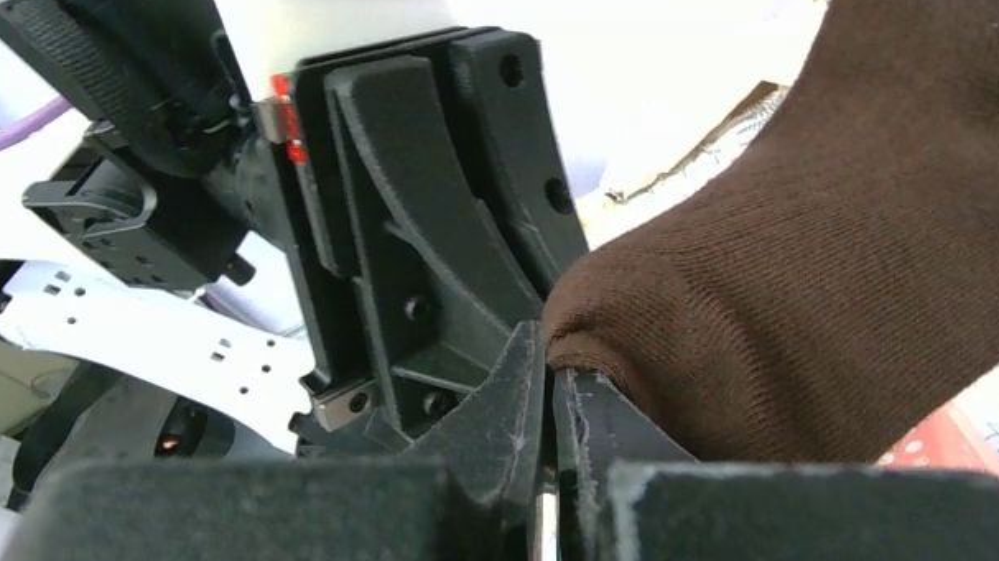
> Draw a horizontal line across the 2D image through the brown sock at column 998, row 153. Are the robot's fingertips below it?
Yes
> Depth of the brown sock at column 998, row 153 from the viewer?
~0.131 metres
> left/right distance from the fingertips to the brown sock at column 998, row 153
Right: 0.083 metres
